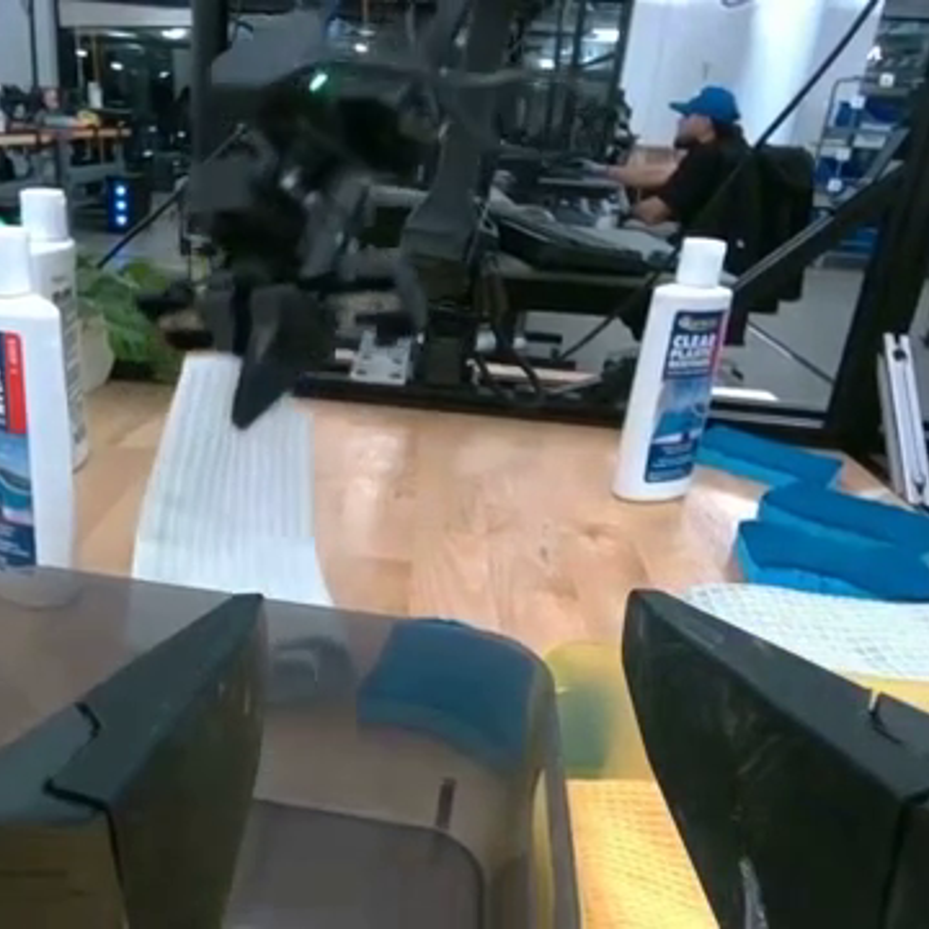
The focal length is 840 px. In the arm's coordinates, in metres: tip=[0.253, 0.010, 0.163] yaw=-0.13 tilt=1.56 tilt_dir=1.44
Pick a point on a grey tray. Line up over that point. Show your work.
Grey tray: pixel (362, 736)
Where the gripper would land: below the picture
Error right in the picture ~ 0.000 m
Error up in the picture ~ 0.145 m
Picture right, in the arm's axes = (cos(yaw), sin(yaw)) = (cos(-0.13), sin(-0.13)) = (0.992, -0.130)
Picture up, in the arm's axes = (-sin(yaw), cos(yaw)) = (0.130, 0.992)
Move = error right * picture right + error up * picture up = 0.000 * (0.992, -0.130) + 0.145 * (0.130, 0.992) = (0.019, 0.144) m
New position = tip + move = (0.253, 0.010) + (0.019, 0.144) = (0.272, 0.154) m
Length of the move = sqrt(0.019**2 + 0.144**2) = 0.145 m
Lined up to begin with (within 0.02 m)? 0.145 >= 0.02, so no
